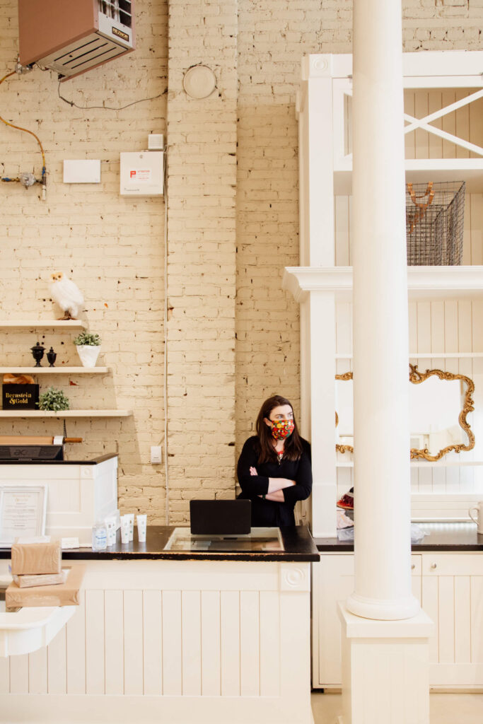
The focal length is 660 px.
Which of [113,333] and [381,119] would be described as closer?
[381,119]

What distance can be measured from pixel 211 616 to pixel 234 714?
1.42 feet

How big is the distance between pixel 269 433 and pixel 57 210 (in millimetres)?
2209

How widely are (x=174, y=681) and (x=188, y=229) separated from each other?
273cm

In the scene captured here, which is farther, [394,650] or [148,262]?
[148,262]

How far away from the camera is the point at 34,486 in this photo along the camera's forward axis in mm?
3191

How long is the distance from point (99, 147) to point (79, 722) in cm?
348

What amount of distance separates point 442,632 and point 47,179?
375cm

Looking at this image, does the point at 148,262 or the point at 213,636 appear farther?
the point at 148,262

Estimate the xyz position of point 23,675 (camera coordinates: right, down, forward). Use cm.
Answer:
(-98, 142, 296)

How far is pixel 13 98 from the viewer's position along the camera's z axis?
4.56 meters

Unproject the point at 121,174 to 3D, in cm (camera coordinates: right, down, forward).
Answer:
(-81, -126, 442)

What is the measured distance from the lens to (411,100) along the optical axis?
4.34 metres

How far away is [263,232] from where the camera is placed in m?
4.47

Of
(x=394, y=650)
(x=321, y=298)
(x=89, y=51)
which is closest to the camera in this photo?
(x=394, y=650)

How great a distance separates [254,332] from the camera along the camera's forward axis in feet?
14.6

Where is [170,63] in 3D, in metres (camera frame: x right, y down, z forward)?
(-0.48, -2.01, 4.41)

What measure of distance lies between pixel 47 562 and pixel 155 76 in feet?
11.2

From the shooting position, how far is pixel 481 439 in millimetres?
4141

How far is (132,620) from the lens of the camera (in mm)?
2961

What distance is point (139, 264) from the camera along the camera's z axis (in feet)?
14.7

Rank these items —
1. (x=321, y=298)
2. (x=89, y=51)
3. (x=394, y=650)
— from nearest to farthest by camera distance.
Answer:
(x=394, y=650)
(x=321, y=298)
(x=89, y=51)

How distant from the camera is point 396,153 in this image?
264cm
